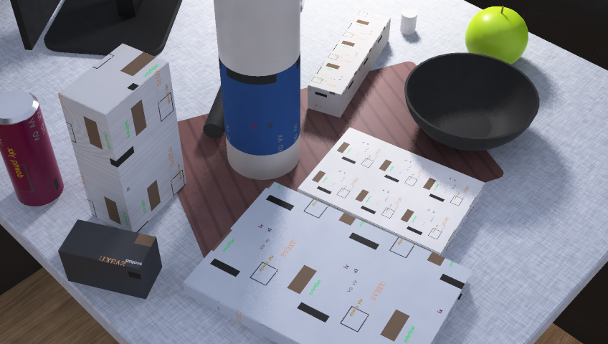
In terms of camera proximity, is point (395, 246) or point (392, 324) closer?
point (392, 324)

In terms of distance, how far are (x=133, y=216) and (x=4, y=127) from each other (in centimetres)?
16.0

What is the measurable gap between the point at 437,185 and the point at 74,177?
0.424 metres

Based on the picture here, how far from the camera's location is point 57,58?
3.600ft

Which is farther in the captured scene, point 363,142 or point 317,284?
point 363,142

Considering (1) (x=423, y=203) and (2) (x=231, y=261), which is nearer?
(2) (x=231, y=261)

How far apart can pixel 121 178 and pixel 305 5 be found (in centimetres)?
49.3

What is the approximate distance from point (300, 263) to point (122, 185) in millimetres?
200

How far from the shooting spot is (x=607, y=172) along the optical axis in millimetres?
948

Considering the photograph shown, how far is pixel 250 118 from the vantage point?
86.8 cm

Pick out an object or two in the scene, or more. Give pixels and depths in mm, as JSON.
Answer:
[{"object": "can", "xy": [28, 150], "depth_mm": 841}, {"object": "box", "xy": [111, 259], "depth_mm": 789}]

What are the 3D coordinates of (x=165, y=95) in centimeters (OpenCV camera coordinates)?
(-14.3, -7.9, 82.2)

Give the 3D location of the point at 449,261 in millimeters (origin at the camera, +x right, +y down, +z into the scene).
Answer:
(152, 93, 829)

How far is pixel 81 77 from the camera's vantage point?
0.786 m

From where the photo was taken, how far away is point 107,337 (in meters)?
1.574

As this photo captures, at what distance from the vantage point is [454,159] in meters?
0.961

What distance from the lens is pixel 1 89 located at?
3.444 ft

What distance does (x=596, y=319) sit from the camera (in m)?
1.507
